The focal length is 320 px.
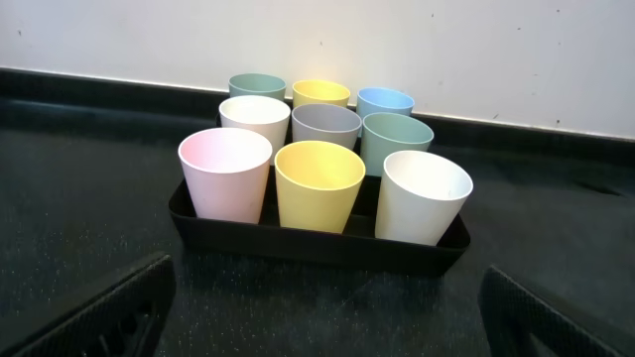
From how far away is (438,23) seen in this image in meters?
0.436

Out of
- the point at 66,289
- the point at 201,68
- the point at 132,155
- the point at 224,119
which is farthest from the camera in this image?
the point at 201,68

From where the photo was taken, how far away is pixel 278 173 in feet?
0.856

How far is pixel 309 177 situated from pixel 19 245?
261mm

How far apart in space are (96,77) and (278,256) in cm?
43.0

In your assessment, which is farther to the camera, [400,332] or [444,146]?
[444,146]

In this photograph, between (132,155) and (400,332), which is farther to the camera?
(132,155)

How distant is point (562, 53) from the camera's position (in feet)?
1.480

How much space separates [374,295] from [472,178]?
0.913 feet

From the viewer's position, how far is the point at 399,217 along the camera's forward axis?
0.274 metres

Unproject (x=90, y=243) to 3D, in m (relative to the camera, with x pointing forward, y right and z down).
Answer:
(0.288, -0.200, 0.058)

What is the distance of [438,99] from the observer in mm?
504

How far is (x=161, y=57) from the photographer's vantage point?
0.480m

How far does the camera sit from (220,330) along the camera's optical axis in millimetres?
235

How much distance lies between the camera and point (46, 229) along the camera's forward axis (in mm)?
295

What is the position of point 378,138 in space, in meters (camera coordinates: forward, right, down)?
(0.339, 0.070, -0.043)

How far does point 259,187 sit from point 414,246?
144mm

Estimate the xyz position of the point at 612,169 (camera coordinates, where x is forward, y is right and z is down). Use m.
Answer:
(0.539, 0.509, -0.017)

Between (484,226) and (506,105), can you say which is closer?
(484,226)

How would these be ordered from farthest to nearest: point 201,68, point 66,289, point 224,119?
1. point 201,68
2. point 224,119
3. point 66,289

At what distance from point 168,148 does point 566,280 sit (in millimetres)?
488

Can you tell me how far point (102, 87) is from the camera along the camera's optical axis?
48.7 centimetres

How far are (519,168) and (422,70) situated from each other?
0.222m
